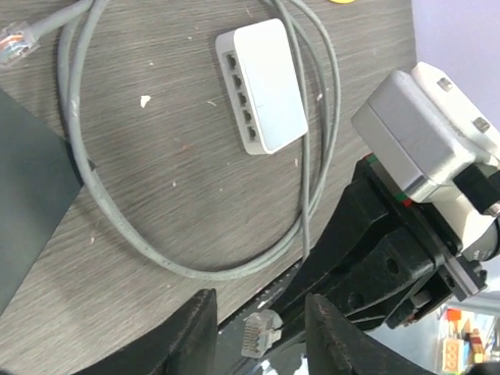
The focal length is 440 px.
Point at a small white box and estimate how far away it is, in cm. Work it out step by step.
Location: (252, 47)
Opposite edges: (247, 26), (278, 149)
Span in the image = sqrt((278 - 247)^2 + (149 - 26)^2) = 127 px
Real span ≈ 10.1 cm
Distance = focal length * real span / span in the image = 440 * 10.1 / 127 = 35.0 cm
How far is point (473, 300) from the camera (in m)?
0.826
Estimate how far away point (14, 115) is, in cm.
22.1
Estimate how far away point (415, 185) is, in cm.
14.6
